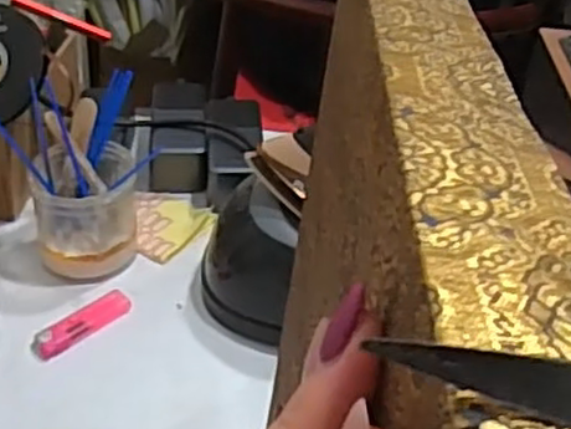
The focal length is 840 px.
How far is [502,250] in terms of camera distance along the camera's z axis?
14.6 centimetres

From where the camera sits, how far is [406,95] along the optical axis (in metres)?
0.20

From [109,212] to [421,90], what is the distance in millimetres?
554

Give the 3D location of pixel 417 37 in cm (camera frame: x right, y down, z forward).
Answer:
(3.8, -5.0, 23.4)

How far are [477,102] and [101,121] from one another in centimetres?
55.9

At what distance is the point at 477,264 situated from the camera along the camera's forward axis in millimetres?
141

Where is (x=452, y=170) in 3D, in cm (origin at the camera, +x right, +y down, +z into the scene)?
(3.4, -0.9, 16.8)

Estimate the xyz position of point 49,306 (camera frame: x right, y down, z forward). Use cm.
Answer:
(-18.7, 7.1, 69.9)

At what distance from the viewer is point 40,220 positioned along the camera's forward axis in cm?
70.4

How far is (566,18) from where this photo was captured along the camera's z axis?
2.14m

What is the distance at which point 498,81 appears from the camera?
0.709 ft

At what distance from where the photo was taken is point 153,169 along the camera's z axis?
801 millimetres

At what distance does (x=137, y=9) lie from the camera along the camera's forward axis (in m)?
1.92

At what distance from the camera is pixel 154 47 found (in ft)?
6.47
